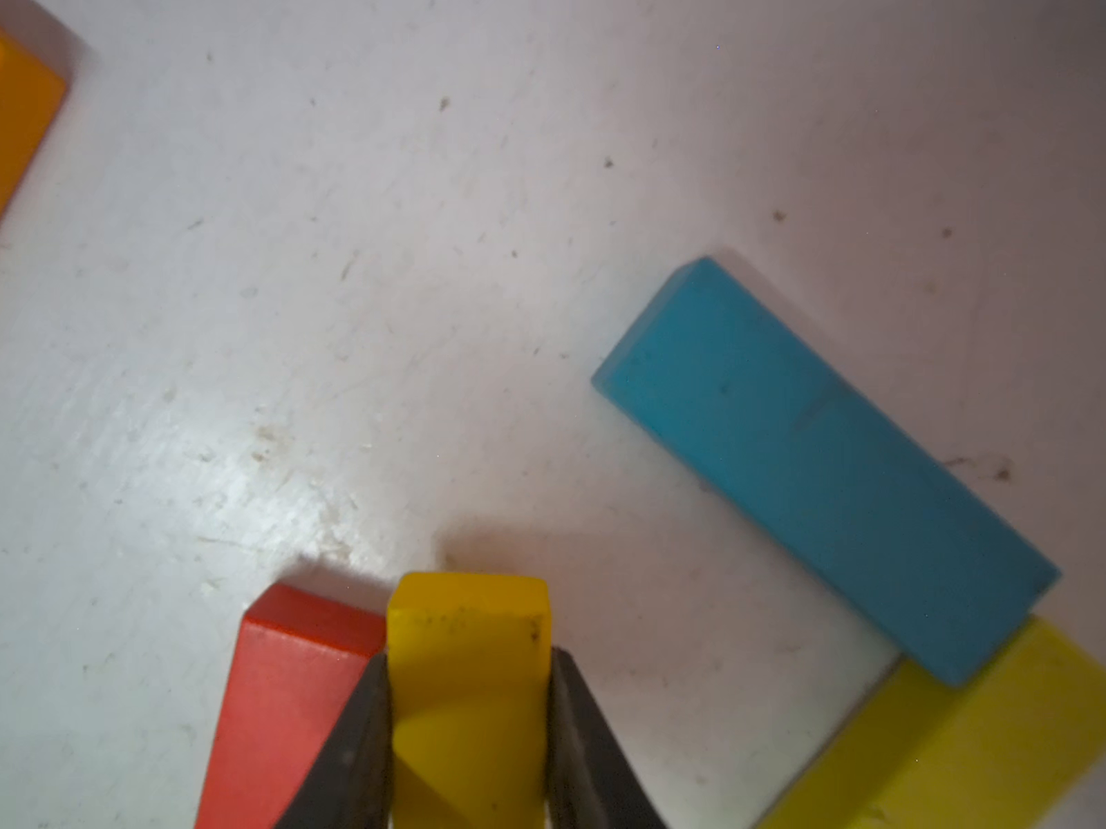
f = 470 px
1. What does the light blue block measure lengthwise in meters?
0.096 meters
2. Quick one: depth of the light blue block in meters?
0.087 meters
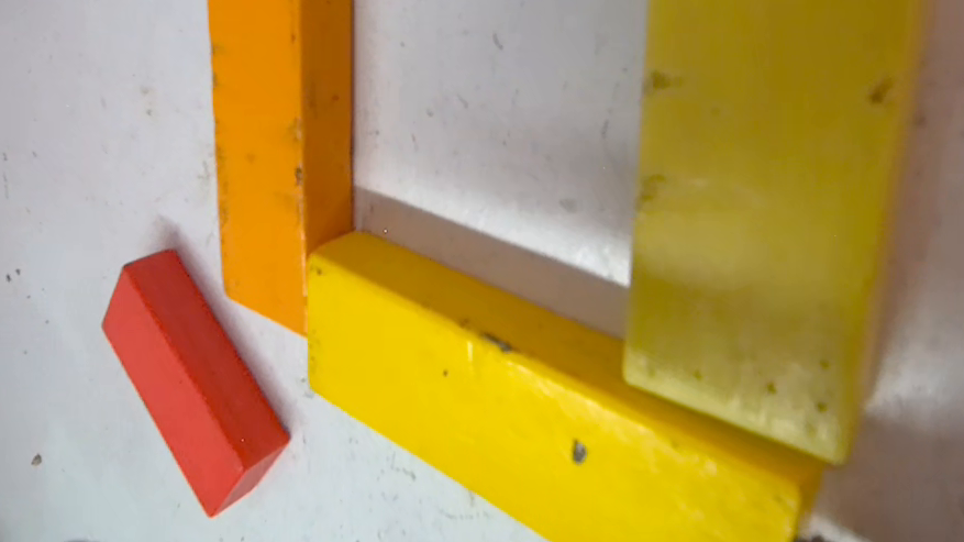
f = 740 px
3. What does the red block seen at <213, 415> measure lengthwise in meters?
0.061 meters
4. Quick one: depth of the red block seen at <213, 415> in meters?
0.181 meters
